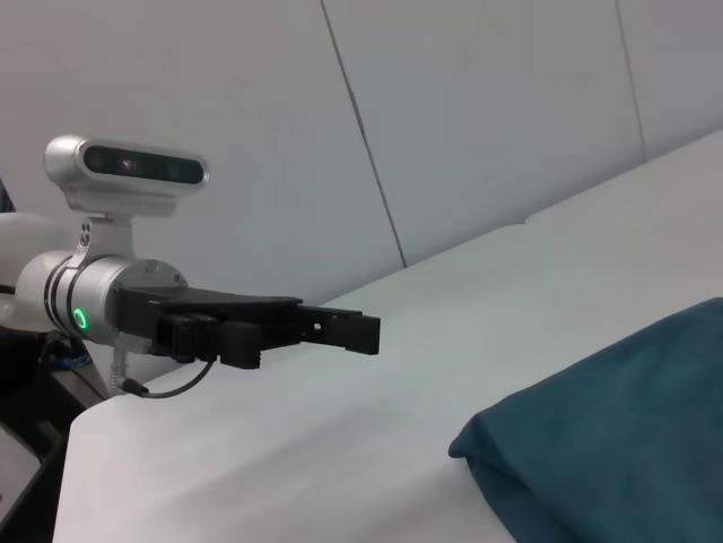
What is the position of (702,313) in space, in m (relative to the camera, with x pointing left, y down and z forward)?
(-0.256, 0.031, 0.530)

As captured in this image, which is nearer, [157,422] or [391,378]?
[391,378]

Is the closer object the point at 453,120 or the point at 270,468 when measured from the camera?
the point at 270,468

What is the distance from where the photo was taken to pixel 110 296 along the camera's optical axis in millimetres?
395

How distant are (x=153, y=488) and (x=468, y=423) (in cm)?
27.1

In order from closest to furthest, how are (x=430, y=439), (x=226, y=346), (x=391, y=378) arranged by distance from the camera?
(x=226, y=346) < (x=430, y=439) < (x=391, y=378)

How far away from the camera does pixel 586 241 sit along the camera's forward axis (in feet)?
2.47

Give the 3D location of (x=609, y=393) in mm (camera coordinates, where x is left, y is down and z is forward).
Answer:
(-164, 81, 468)

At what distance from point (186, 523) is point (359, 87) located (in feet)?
1.72

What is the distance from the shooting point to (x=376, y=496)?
455 millimetres

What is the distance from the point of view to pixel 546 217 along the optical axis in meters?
0.87

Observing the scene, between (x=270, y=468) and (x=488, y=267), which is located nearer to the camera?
(x=270, y=468)

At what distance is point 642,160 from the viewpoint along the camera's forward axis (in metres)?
0.96

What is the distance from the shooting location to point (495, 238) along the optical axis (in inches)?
33.96

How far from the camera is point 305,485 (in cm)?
49.4

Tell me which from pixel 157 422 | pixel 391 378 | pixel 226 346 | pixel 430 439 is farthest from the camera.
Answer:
pixel 157 422

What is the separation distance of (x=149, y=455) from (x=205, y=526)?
159mm

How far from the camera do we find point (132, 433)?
68.0cm

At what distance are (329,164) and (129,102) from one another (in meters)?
0.23

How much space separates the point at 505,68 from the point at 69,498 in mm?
678

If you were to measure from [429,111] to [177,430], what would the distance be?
47.6 centimetres

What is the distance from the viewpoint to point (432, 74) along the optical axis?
0.84 meters

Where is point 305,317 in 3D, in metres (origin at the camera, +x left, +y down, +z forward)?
(0.036, 0.026, 0.396)
